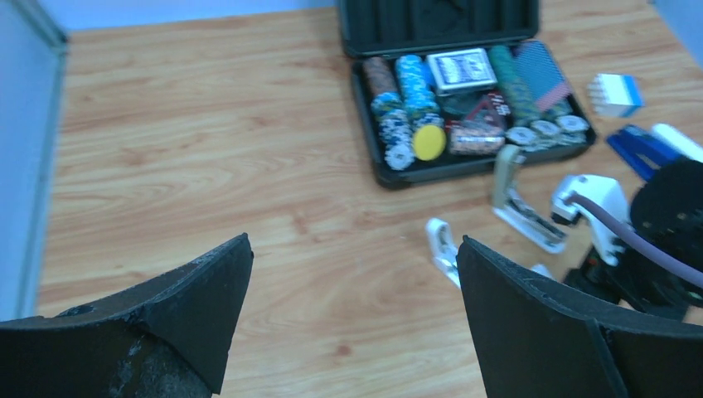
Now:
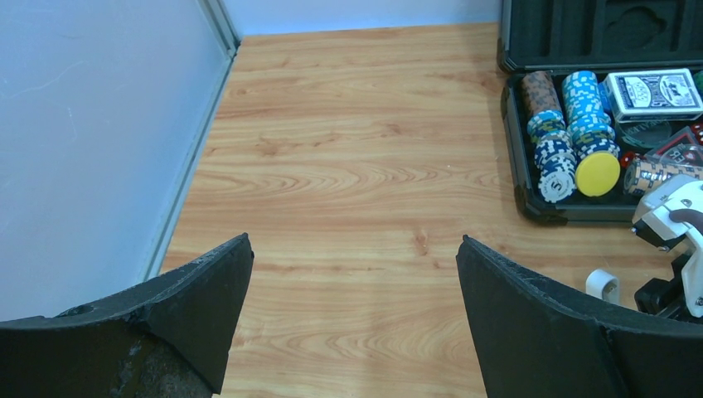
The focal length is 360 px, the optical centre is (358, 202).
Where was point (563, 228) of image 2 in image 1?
[408, 189]
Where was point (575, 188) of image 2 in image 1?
[414, 156]
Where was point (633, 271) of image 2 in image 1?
[461, 213]
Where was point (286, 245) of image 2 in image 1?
[174, 252]
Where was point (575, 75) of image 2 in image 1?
[403, 58]
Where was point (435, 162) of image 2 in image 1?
[301, 148]
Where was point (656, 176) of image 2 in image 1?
[465, 138]
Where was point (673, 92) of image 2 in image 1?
[474, 68]
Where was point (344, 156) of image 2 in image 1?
[215, 155]
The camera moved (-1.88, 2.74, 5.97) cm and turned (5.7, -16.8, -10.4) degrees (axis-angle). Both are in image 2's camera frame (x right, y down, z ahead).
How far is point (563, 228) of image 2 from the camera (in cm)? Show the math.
Same point in image 1: (408, 189)
Lens distortion: small
Corrected for the turn = (408, 189) rotated by (-5.7, 16.8, 10.4) degrees = (522, 246)
Shift in x = 522 - 563 = -41 px
Pixels from centre = 522 - 358 = 164 px
Depth = (focal length × move right - pixels from centre × move ahead) / shift = (360 × (-1.88) - 164 × 5.97) / (-41) = (-676.8 - 979.08) / (-41) = -1655.88 / (-41) = 40.4 cm
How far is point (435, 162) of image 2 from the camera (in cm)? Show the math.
Same point in image 1: (301, 148)
Lens distortion: small
Corrected for the turn = (301, 148) rotated by (-5.7, 16.8, 10.4) degrees = (414, 185)
Shift in y = 185 - 162 = 23 px
Pixels from centre = 185 - 202 = -17 px
Depth = (focal length × move down - pixels from centre × move ahead) / shift = (360 × 2.74 - (-17) × 5.97) / 23 = (986.4 - (-101.49)) / 23 = 1087.89 / 23 = 47.3 cm
